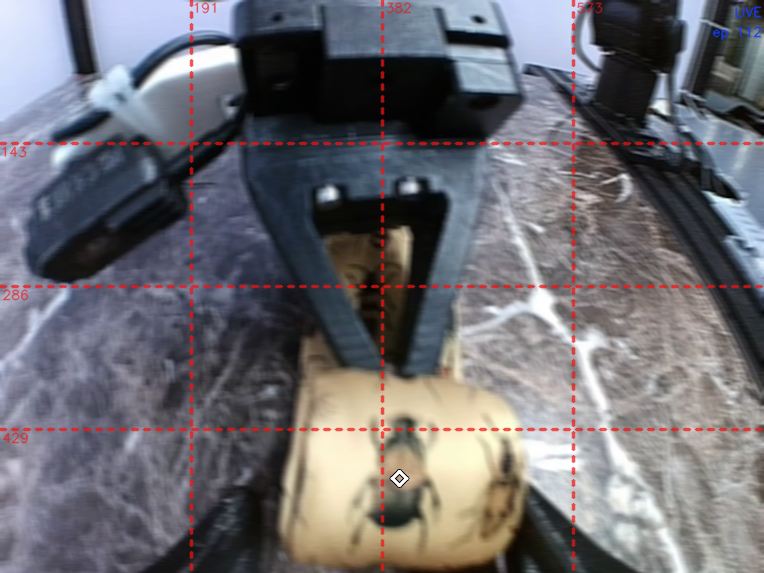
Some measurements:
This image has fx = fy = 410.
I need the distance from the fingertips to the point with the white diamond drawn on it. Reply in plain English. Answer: 3.4 centimetres, roughly.
